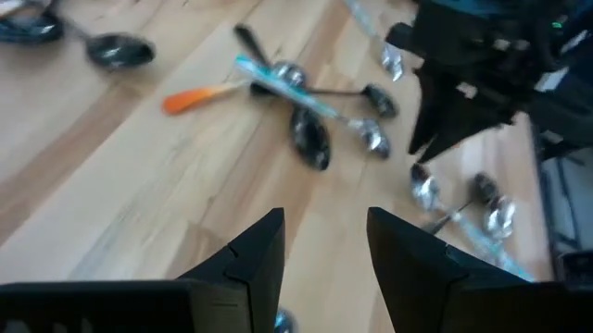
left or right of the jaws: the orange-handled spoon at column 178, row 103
left

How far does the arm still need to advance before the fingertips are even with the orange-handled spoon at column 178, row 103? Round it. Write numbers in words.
eighteen centimetres

